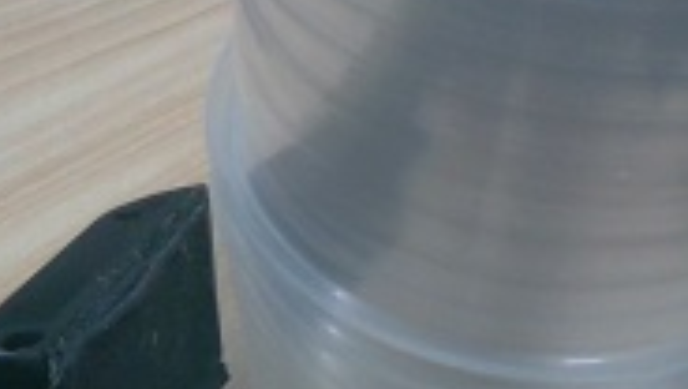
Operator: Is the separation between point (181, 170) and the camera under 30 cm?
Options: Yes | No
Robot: Yes
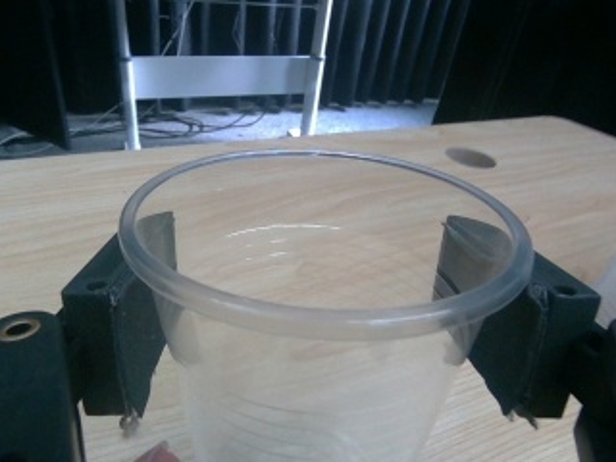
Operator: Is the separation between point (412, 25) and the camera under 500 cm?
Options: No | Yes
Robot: Yes
